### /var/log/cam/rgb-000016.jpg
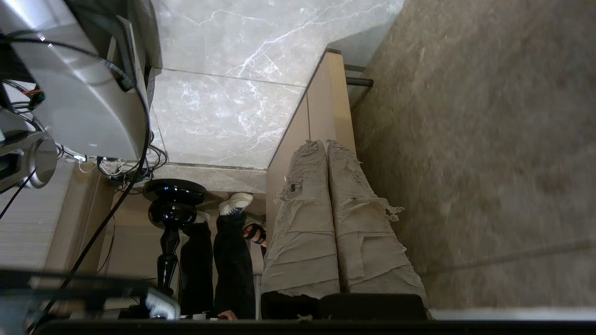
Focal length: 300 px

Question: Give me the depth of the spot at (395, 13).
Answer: 24.7 in

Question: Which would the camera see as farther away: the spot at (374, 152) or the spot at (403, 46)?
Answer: the spot at (374, 152)

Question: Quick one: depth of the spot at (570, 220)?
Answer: 11.7 in

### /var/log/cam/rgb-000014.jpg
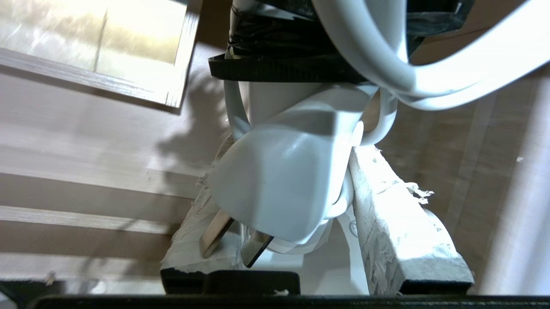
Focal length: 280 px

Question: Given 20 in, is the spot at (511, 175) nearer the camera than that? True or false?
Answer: true

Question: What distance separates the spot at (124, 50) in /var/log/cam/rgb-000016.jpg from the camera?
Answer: 18.7 in

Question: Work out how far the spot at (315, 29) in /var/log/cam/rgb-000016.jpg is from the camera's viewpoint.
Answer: 26.0 in

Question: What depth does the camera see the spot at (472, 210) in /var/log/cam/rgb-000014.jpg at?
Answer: 13.9 in

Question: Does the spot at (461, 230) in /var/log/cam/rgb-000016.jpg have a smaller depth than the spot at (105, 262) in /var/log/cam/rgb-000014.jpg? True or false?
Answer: false

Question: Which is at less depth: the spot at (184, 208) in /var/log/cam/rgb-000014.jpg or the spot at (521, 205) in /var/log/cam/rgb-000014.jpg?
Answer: the spot at (521, 205) in /var/log/cam/rgb-000014.jpg

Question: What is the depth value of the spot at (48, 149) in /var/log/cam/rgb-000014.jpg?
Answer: 16.9 in

